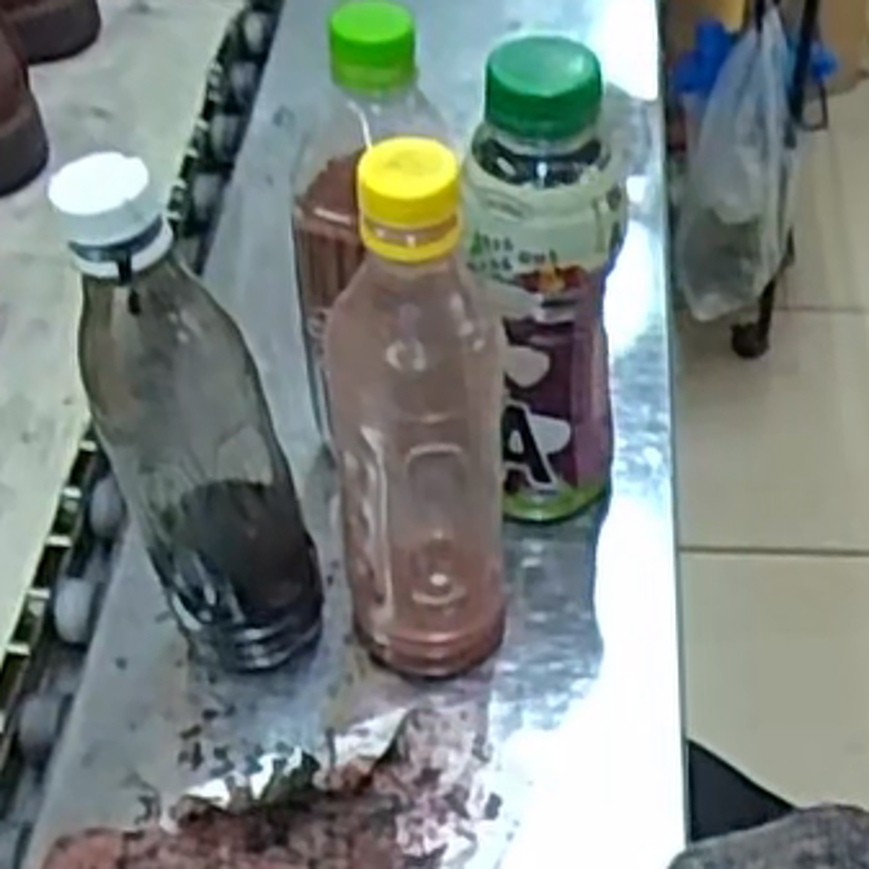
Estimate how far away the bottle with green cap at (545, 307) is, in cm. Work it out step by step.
Endpoints: (545, 34), (545, 524)
Actual size ~ 18.7 cm
Size in pixels = 524 - 34 = 490 px
Focal length ~ 1540 px
Distance = focal length * actual size / size in pixels = 1540 * 18.7 / 490 = 58.8 cm
